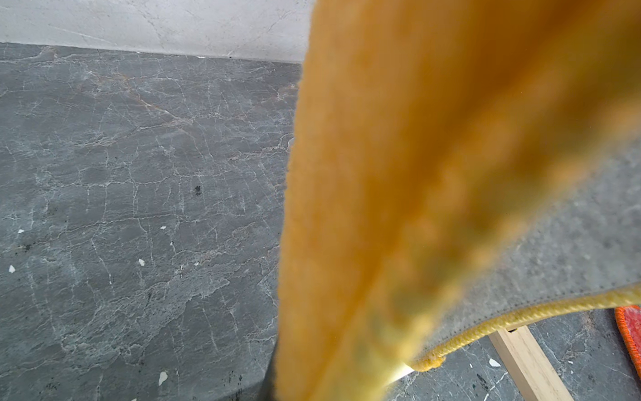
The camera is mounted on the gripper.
[request] Depth reading at the spot at (109,11), in cm? Leave out the unit.
[reply] 29.1
[request] Depth reading at the spot at (210,3), in cm? Leave out the unit.
[reply] 31.6
[request] Depth reading at the spot at (227,41), in cm? Leave out the unit.
[reply] 34.8
[request] Depth reading at the spot at (120,82), in cm? Leave out the unit.
[reply] 28.0
[request] Depth reading at the spot at (233,201), in cm? Leave out the unit.
[reply] 25.2
[request] Depth reading at the spot at (250,127), in cm? Leave out the unit.
[reply] 29.9
[request] At what distance from the camera does the spot at (229,220) appear, in cm? Leave out the unit.
[reply] 24.3
[request] Between the spot at (229,220) and the spot at (250,127), how far is it, in cm? Leave out the unit.
[reply] 10.1
